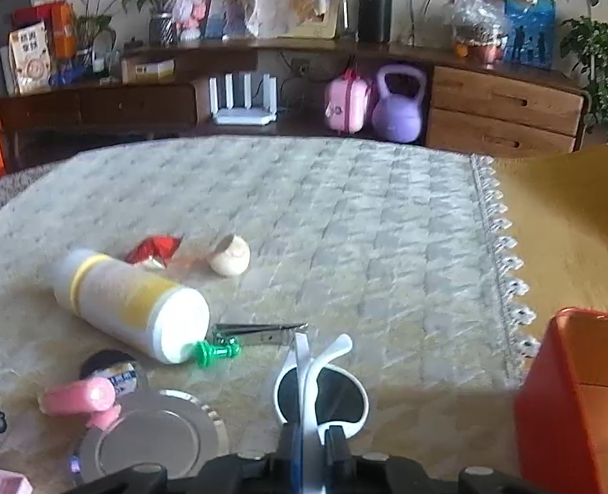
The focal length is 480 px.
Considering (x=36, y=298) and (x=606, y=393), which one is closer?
(x=606, y=393)

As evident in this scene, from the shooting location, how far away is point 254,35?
5.679 feet

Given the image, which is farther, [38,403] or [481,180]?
[481,180]

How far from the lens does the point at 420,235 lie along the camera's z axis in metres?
0.40

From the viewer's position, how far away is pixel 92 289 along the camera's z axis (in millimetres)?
268

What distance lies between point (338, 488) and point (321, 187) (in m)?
0.41

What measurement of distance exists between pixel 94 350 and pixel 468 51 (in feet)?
5.20

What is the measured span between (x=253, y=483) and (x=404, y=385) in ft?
0.60

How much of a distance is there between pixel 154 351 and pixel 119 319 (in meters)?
0.03

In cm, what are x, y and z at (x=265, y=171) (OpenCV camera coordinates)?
(-4.2, -8.2, 51.4)

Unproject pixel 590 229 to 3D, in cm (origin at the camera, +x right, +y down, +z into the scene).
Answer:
(29.1, -2.8, 42.9)

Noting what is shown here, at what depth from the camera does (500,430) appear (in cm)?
22.5

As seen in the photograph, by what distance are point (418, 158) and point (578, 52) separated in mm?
1324

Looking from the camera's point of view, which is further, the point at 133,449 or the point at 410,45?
the point at 410,45

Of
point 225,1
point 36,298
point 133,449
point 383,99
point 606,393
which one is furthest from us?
point 225,1

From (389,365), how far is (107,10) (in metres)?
2.28

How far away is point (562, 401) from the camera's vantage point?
17.4 cm

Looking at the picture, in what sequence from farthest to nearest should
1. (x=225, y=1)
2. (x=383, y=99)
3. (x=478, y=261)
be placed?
(x=225, y=1) → (x=383, y=99) → (x=478, y=261)

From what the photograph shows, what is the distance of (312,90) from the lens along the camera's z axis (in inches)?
73.63

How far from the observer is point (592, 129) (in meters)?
1.34

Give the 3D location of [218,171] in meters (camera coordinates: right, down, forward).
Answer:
(-0.093, -0.084, 0.517)

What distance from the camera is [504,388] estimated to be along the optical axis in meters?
0.25

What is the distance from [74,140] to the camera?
2.09 m
